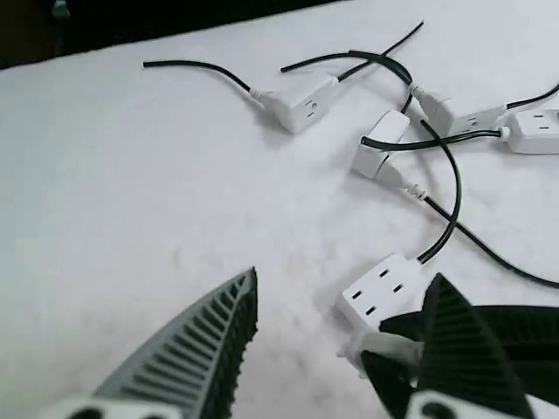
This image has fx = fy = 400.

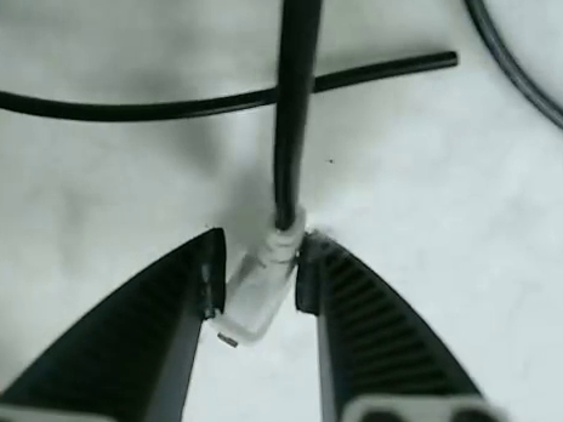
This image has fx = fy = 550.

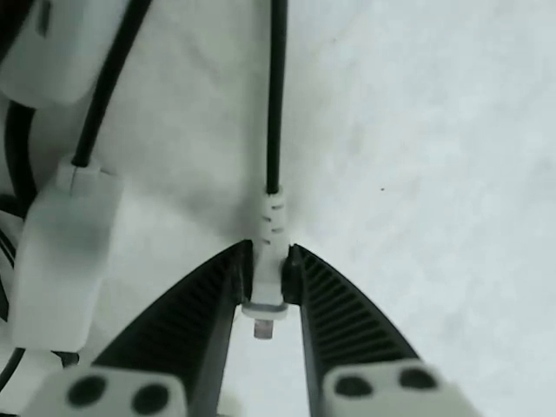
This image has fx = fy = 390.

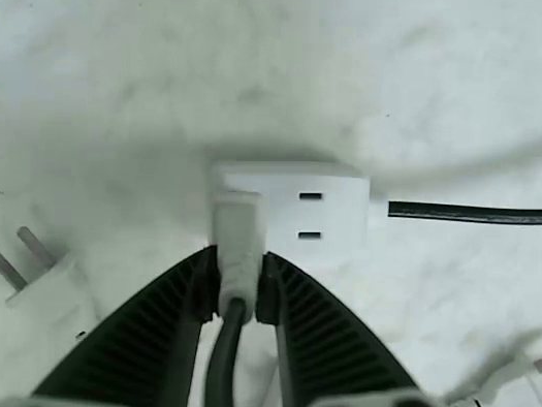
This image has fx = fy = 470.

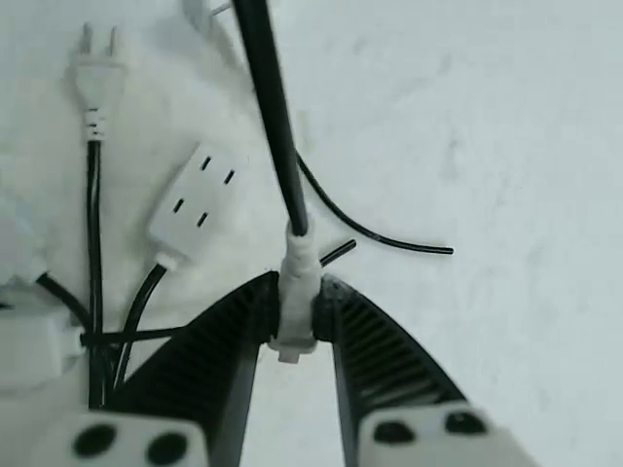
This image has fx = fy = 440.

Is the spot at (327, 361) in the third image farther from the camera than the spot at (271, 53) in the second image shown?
No
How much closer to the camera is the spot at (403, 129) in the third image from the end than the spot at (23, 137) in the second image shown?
2.3 cm
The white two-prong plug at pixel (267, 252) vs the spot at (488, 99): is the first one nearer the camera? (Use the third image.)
No
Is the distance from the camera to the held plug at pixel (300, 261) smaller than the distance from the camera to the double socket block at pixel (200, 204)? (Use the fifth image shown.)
Yes
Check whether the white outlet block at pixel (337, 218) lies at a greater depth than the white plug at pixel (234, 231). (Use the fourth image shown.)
Yes
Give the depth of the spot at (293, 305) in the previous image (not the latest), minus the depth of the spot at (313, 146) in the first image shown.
-17.1 cm
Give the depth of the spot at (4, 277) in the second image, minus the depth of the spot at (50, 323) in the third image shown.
4.5 cm
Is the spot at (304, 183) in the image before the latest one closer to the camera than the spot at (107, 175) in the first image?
Yes
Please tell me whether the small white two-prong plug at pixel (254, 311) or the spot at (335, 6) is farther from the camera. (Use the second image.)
The small white two-prong plug at pixel (254, 311)
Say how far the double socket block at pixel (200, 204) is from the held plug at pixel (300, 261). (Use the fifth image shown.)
9.3 cm
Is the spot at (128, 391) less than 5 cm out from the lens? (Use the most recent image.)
No
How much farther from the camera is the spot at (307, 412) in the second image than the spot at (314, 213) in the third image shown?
5.9 cm
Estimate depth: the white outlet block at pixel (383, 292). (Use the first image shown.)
22.8 cm
